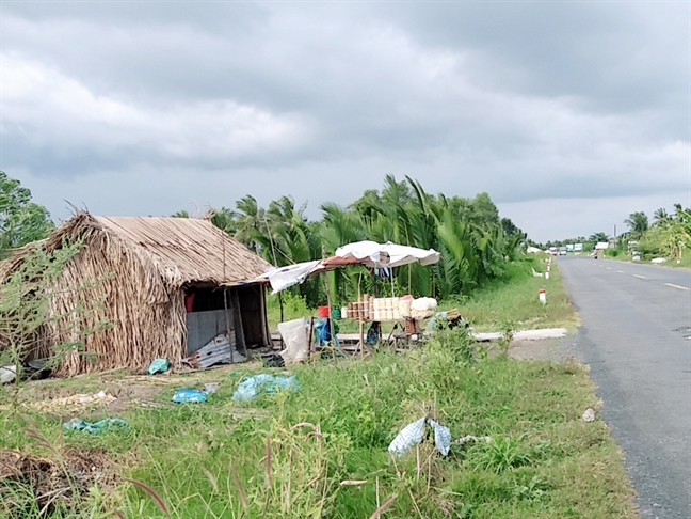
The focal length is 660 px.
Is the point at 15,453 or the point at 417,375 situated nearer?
the point at 15,453

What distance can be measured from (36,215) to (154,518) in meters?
19.3

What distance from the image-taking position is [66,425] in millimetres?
6426

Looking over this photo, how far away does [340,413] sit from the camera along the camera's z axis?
5.95m

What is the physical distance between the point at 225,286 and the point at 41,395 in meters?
4.78

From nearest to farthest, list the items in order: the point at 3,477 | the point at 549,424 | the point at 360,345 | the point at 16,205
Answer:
the point at 3,477 < the point at 549,424 < the point at 360,345 < the point at 16,205

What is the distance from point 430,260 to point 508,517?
9462mm

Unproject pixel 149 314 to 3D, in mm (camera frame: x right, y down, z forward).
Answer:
(-3760, 1055, 12711)

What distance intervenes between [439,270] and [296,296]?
5.05 m

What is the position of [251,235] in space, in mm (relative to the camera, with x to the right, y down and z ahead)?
(-3048, -775, 21359)

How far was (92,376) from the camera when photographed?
8.69 meters

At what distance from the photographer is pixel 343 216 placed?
21.6 m

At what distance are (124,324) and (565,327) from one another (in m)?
9.08

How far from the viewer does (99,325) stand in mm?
7355

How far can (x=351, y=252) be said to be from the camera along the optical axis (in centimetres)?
1214

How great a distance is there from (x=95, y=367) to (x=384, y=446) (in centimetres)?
890

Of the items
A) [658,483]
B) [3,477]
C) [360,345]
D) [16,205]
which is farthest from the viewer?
[16,205]

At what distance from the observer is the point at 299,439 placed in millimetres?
4133

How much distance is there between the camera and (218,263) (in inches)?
560

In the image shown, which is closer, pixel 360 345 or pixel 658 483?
pixel 658 483

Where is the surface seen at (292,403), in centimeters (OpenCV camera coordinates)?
(-53, 144, 665)

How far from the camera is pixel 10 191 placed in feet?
82.6
